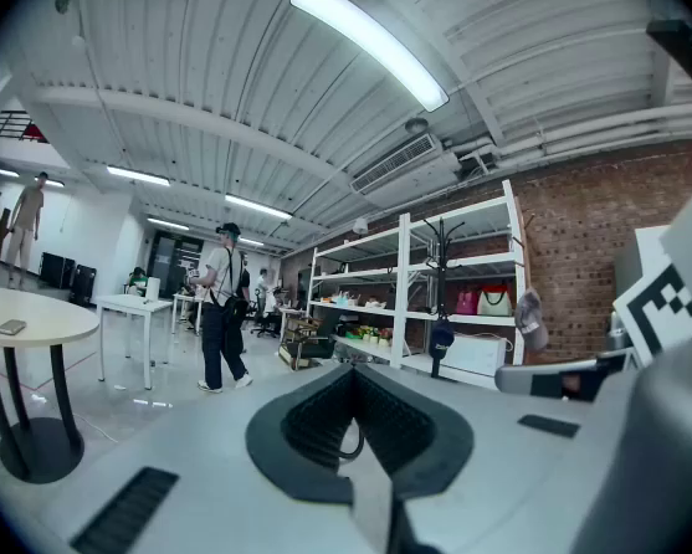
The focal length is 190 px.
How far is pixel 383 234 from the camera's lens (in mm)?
2086

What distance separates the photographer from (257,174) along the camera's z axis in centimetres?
274.4

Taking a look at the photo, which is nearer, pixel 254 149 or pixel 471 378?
pixel 471 378

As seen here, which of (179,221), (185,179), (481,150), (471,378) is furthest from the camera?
(179,221)

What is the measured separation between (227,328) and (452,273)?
2321 mm

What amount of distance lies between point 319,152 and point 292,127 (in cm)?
50.7

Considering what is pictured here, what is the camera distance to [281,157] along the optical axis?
207.9cm

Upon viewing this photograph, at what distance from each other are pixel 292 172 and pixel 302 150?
1.878ft

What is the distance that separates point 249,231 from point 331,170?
4.171m

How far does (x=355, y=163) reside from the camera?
2.381m

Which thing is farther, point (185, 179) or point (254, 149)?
point (185, 179)

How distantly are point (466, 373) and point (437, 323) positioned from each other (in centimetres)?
50.5

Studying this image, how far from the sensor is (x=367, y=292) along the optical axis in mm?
3123

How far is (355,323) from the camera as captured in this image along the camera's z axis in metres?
3.065

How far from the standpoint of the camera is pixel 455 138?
1641mm

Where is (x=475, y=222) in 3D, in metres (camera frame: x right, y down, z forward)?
(1.185, -0.491, 1.475)

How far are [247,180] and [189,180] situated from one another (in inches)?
51.83

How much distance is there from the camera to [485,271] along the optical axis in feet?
4.898

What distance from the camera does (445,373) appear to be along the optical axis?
4.124 feet

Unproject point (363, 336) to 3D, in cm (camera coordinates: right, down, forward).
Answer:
(22.8, 78.6, 243.4)

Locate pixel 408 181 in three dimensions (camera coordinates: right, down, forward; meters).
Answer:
(0.778, -1.195, 2.126)

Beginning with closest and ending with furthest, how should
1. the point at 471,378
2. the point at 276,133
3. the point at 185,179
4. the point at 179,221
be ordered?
the point at 471,378 → the point at 276,133 → the point at 185,179 → the point at 179,221

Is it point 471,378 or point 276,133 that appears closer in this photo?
point 471,378
